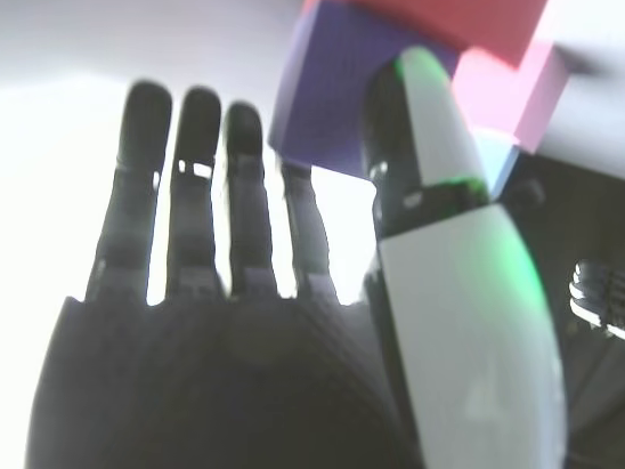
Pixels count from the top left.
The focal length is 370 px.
Which one is closer up, the point at (9, 197) or the point at (268, 53)?
Comparing the point at (9, 197) and the point at (268, 53), the smaller distance from the camera belongs to the point at (9, 197).

The point at (78, 75) — depth?
The z-distance from the camera to the point at (78, 75) is 245 mm.

Depth reading at the point at (84, 29)?
The depth of the point at (84, 29) is 236 mm.

Work out how far the point at (81, 169) is from the camera's viewpoint.
The point at (81, 169) is at a depth of 272 mm.

